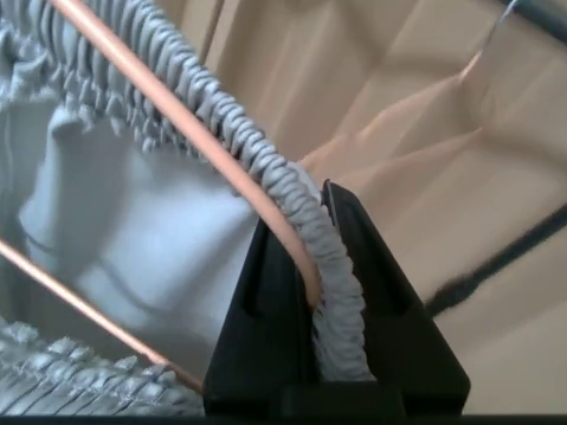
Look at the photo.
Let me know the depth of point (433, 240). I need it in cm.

76.9 cm

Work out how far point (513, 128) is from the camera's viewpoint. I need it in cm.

58.6 cm

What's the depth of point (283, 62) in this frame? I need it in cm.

70.0 cm

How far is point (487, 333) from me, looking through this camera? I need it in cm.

85.4 cm

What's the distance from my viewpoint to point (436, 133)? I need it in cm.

64.8 cm

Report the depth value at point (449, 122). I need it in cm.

62.7 cm

